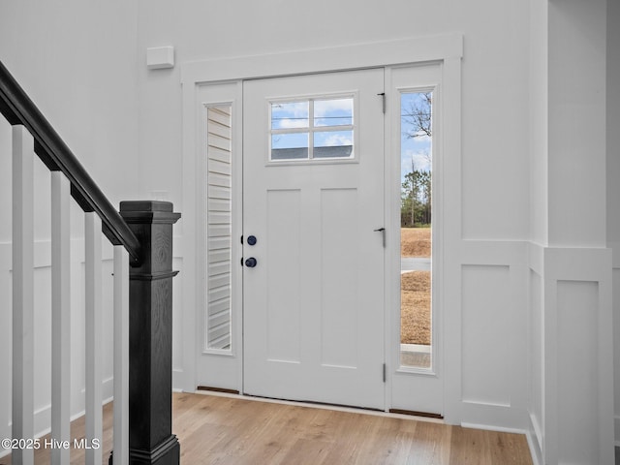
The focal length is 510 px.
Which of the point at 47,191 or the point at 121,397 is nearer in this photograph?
the point at 121,397

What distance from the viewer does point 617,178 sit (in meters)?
2.45

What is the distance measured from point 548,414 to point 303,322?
143cm

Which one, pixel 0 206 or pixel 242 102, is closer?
pixel 0 206

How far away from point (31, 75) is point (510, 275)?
270 cm

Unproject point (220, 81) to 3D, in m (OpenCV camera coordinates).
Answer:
(-0.57, -0.96, 3.22)

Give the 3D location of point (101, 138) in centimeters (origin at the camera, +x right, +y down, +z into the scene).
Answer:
(-128, -58, 309)

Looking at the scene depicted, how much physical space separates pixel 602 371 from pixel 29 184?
213 centimetres

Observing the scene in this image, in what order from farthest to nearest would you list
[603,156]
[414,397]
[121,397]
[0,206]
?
[414,397], [0,206], [603,156], [121,397]

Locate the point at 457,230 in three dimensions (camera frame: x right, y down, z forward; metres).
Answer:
(0.81, -0.01, 2.75)

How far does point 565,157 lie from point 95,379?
1.93 metres

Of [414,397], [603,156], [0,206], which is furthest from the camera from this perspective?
[414,397]

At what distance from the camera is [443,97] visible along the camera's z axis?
9.12 ft

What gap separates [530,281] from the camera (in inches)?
103

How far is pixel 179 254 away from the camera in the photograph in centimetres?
330

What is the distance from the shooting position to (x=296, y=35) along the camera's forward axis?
3.04 meters

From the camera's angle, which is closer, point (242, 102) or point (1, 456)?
point (1, 456)

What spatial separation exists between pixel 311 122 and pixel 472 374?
170cm

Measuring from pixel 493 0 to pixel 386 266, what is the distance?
5.08 feet

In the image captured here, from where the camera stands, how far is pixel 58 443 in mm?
1328

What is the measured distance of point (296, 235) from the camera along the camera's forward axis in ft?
10.1

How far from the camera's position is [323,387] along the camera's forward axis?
303 centimetres

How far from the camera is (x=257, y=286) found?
10.4 ft
